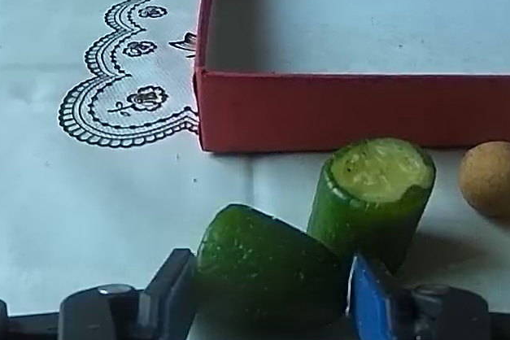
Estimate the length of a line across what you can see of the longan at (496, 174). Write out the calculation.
True size ≈ 2.7 cm
Endpoints: (496, 141), (496, 220)
Size in the image = 220 - 141 = 79 px
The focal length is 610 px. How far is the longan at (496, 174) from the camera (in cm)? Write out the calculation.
Depth = focal length × true size / size in the image = 610 × 2.7 / 79 = 20.8 cm
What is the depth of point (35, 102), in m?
0.266
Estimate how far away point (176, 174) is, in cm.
22.2
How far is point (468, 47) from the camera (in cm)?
31.2
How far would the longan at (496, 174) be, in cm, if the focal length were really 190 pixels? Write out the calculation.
Depth = focal length × true size / size in the image = 190 × 2.7 / 79 = 6.5 cm
